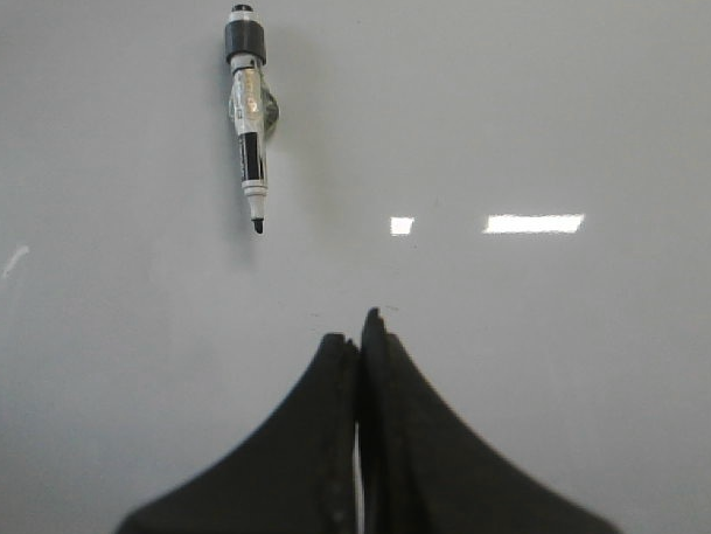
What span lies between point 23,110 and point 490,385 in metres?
0.338

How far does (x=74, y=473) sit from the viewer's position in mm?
359

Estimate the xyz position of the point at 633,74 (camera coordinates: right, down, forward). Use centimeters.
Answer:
(17.5, -12.1, 35.7)

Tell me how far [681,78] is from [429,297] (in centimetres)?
21.0

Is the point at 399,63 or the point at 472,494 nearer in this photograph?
the point at 472,494

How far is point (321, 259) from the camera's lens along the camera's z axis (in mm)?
357

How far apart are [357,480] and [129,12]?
317 millimetres

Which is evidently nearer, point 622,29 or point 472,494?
point 472,494

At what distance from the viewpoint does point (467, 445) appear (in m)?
0.080

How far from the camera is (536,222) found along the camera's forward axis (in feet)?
1.168

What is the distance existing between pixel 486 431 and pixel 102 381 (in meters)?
0.237

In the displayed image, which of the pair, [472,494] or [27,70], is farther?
[27,70]

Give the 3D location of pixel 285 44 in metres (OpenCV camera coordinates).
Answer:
(-0.045, -0.141, 0.361)

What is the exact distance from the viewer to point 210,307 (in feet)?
1.174

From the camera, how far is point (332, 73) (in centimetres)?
36.1

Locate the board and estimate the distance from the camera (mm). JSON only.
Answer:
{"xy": [549, 375], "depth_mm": 354}

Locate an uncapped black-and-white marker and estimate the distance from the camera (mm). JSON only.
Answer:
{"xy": [249, 112], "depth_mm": 334}

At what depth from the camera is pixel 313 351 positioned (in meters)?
0.357

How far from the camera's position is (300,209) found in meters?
0.358
